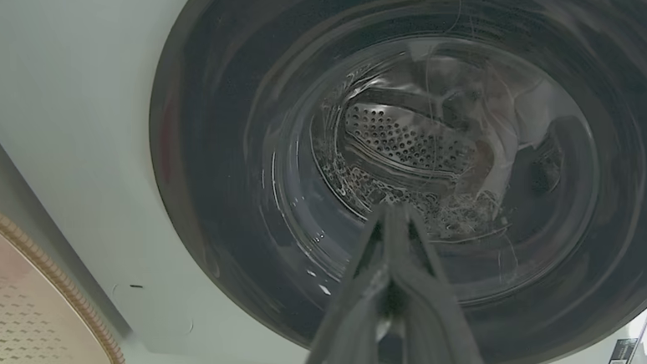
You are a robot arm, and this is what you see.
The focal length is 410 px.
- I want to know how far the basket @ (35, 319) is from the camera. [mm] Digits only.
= 433
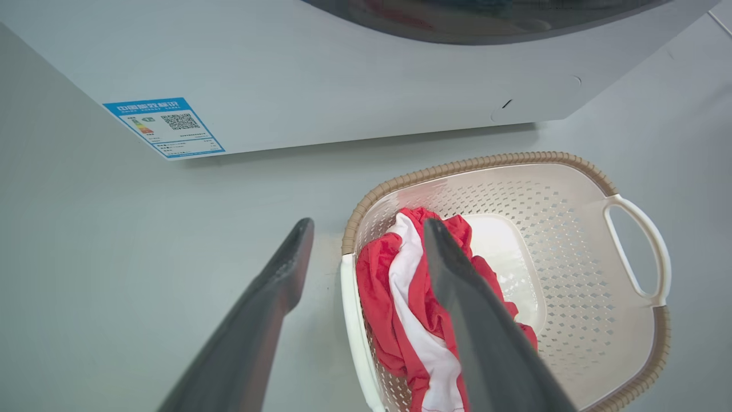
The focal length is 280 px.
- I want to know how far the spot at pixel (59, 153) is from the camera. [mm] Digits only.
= 360
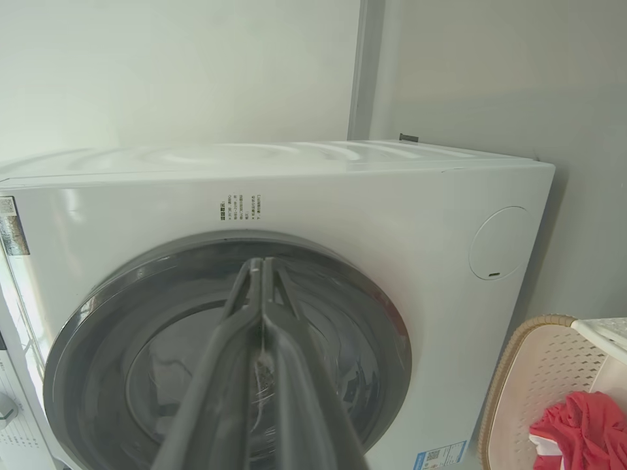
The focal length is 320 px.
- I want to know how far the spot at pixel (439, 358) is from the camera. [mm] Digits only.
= 531
